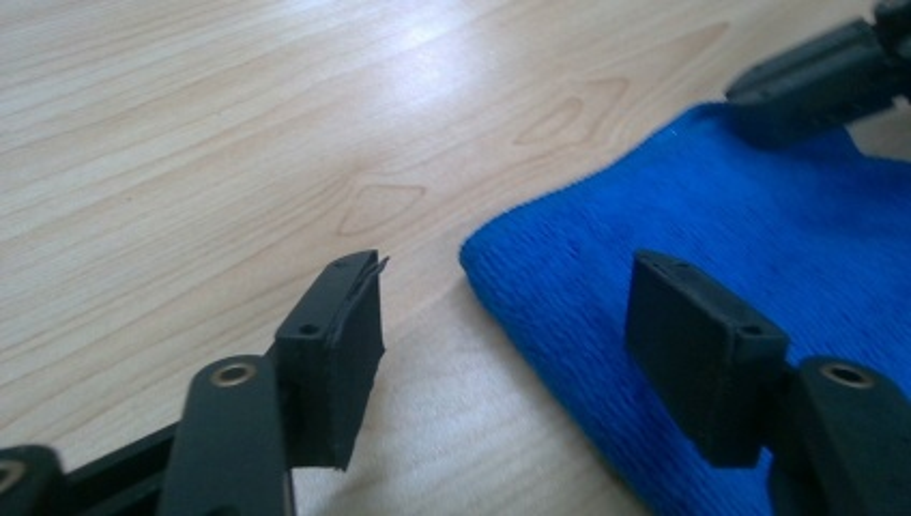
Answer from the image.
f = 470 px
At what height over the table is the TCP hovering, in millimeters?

18mm

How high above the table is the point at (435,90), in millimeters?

0mm

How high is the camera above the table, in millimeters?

118mm

